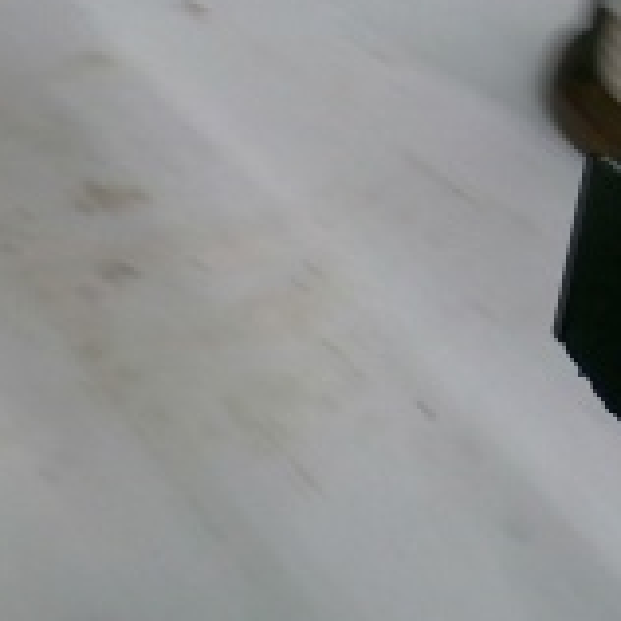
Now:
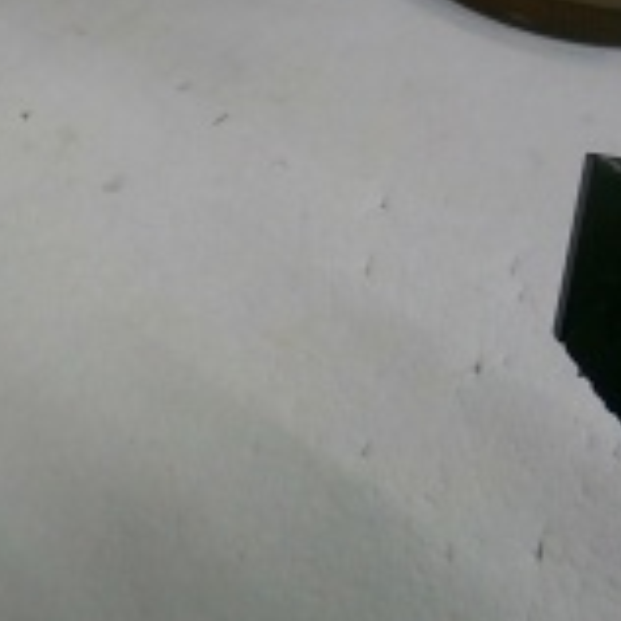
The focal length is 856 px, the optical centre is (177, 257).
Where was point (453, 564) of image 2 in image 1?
out of view
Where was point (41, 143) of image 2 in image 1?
[439, 450]
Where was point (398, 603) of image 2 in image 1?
out of view
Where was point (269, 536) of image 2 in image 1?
out of view
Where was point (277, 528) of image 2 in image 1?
out of view
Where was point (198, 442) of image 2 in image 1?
out of view
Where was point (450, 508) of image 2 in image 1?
out of view
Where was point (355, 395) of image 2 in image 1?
out of view
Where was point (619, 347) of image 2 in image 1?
on the gripper
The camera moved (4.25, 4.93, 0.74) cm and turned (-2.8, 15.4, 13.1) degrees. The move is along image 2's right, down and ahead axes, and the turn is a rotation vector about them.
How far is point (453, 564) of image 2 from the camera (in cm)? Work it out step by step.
Same point in image 1: out of view, so can't triangulate
Depth by eye ≈ 12.4 cm
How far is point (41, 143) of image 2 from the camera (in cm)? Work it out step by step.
Same point in image 1: (439, 450)
Lens distortion: small
Corrected for the turn = (439, 450) rotated by (2.8, -15.4, -13.1) degrees = (232, 363)
Shift in y = 363 - 143 = 220 px
Pixels from centre = 363 - 257 = 106 px
Depth = (focal length × move down - pixels from centre × move ahead) / shift = (856 × 4.93 - 106 × 0.74) / 220 = (4220.08 - 78.44) / 220 = 4141.64 / 220 = 18.8 cm
